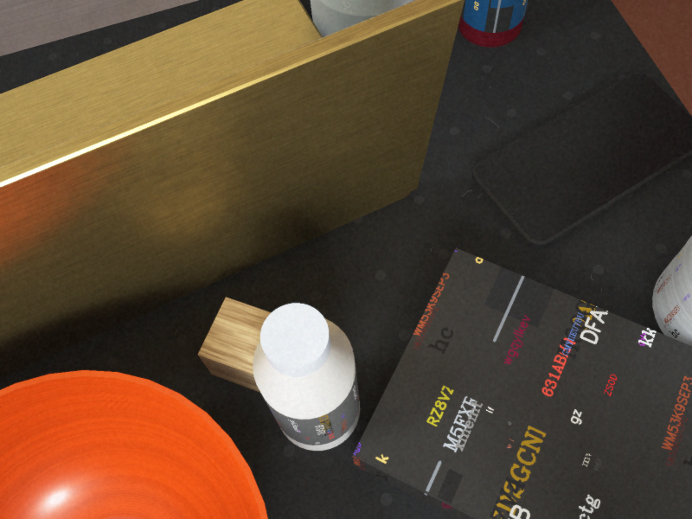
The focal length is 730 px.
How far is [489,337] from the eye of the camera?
411 mm

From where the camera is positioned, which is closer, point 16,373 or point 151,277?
point 151,277

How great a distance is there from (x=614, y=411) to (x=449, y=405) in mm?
88

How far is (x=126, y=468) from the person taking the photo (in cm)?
40.1

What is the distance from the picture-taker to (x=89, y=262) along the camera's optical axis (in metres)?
0.360

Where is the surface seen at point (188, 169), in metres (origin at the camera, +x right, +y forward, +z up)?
(-0.070, 0.323, 0.040)

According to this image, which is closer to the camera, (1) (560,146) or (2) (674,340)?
(2) (674,340)

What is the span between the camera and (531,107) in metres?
0.515

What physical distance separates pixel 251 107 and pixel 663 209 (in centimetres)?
30.2

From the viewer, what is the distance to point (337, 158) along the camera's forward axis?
0.384 meters

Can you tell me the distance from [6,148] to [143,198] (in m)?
0.237

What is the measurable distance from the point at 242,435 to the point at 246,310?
7.3 cm

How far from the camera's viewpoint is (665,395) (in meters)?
0.391

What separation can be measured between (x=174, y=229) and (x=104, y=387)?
0.283 ft

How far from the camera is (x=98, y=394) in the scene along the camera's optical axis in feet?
1.221

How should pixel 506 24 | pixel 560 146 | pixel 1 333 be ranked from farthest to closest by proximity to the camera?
pixel 506 24 → pixel 560 146 → pixel 1 333

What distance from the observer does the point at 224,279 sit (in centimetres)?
46.7

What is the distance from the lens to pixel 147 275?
1.333 ft

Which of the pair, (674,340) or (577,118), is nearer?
(674,340)

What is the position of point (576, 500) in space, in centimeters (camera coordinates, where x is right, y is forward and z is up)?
(11.7, 37.0, -12.2)

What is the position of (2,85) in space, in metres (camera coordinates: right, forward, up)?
(-0.259, 0.549, 0.131)

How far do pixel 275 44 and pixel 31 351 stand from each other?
10.78 inches

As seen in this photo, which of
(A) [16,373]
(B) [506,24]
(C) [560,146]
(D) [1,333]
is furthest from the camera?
(B) [506,24]
